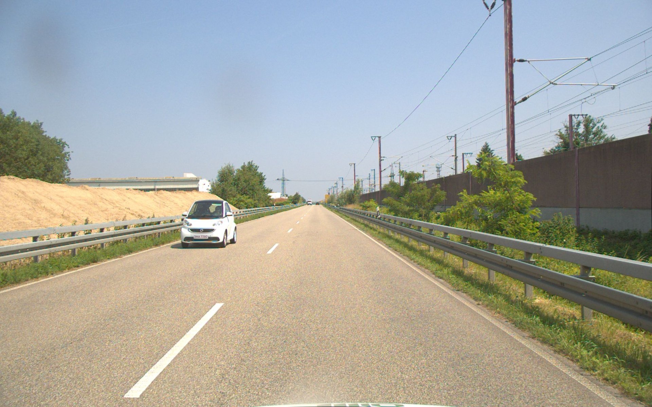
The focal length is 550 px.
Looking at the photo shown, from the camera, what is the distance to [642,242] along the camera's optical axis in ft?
52.3

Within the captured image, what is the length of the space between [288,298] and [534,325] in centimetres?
373

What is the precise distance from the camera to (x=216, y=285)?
1006cm

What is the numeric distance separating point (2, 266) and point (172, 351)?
8.77 metres

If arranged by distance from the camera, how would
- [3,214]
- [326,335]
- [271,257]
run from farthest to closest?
[3,214]
[271,257]
[326,335]

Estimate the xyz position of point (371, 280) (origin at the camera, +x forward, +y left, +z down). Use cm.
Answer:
(1077, -79, 151)

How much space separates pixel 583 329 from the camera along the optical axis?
6055 mm

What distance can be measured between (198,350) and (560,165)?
2090cm

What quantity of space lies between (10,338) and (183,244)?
14.0 m

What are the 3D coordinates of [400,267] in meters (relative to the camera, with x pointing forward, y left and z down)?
(13.06, -1.66, 1.53)

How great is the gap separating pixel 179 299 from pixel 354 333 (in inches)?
135

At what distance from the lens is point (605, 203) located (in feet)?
64.3

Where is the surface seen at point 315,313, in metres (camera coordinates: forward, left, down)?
(7.54, 0.22, 1.49)

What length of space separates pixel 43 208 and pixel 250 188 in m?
55.0

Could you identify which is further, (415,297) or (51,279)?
(51,279)

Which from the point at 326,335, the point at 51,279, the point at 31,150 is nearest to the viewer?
the point at 326,335

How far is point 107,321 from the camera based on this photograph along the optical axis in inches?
278

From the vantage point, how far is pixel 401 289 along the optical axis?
9722mm

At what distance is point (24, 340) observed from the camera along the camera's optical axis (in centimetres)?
608

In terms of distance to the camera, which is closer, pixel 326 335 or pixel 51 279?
pixel 326 335

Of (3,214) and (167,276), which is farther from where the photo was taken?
(3,214)

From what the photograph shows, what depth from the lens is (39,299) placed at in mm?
8607

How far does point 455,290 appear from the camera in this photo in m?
9.71
